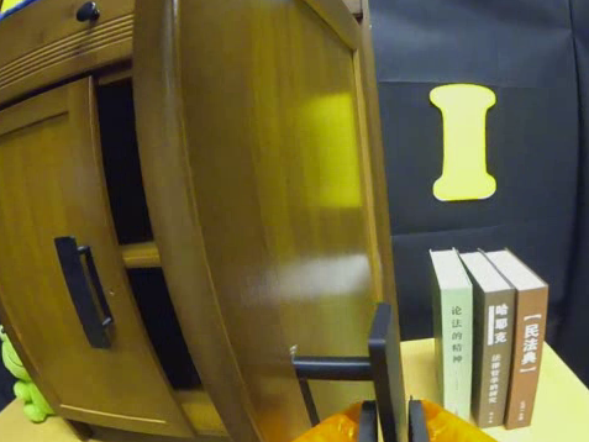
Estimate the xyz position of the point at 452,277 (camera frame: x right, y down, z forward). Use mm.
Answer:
(212, 88, 502)

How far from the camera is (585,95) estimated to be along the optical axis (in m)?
0.808

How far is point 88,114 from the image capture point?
0.372 m

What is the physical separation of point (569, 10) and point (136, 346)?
133.1 cm

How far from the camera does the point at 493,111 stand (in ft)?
2.871

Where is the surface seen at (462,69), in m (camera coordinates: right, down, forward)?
(0.398, -0.434, 0.853)

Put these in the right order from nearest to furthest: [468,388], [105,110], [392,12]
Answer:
[105,110] < [468,388] < [392,12]

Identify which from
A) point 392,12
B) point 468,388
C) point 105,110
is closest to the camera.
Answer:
point 105,110

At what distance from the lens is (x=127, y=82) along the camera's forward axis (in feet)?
1.312

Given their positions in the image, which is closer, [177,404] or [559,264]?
[177,404]

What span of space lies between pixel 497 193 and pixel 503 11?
57.2 centimetres

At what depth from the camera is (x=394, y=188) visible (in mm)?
944

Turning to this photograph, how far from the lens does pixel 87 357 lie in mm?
451

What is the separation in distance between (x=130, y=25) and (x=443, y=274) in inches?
20.91

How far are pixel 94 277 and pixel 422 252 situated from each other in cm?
80.8

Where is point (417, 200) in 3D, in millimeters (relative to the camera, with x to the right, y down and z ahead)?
(306, -58, 949)

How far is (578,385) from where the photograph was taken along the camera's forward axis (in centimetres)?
49.7

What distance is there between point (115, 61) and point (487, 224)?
946 millimetres

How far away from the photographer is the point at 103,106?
0.401 metres

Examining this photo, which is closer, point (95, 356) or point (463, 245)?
point (95, 356)

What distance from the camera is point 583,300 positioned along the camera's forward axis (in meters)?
0.919

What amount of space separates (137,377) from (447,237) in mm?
822

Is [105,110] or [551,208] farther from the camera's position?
[551,208]
